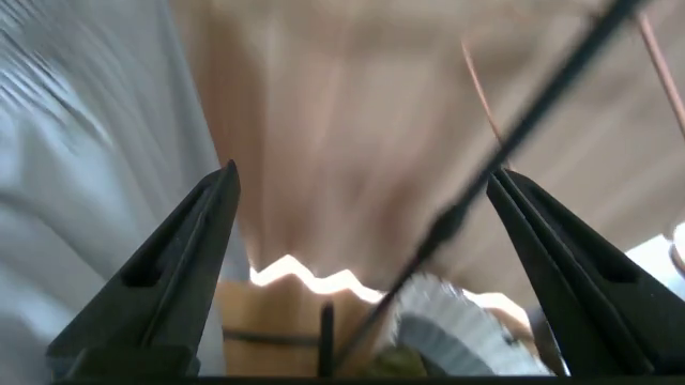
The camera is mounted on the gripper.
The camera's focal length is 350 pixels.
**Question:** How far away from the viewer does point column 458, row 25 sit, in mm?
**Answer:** 473 millimeters

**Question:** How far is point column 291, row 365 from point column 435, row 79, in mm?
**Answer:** 767 millimeters

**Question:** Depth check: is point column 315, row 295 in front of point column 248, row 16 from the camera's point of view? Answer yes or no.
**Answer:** no

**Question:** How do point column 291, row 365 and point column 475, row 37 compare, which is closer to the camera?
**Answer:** point column 475, row 37

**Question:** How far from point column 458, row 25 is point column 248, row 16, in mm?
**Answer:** 283 millimeters

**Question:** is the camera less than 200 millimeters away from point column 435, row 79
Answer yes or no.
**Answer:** no

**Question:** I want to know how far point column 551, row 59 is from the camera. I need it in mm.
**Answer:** 533 millimeters

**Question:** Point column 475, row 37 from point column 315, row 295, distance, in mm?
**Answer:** 779 millimeters

